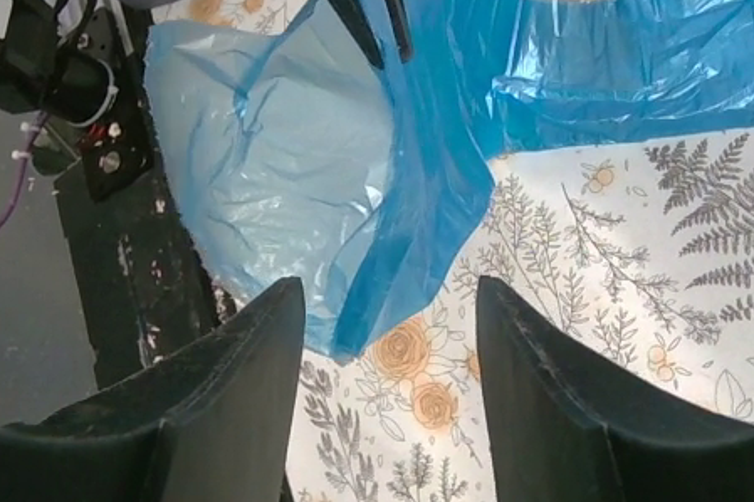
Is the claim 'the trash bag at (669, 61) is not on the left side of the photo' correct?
yes
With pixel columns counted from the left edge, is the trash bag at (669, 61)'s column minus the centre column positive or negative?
positive
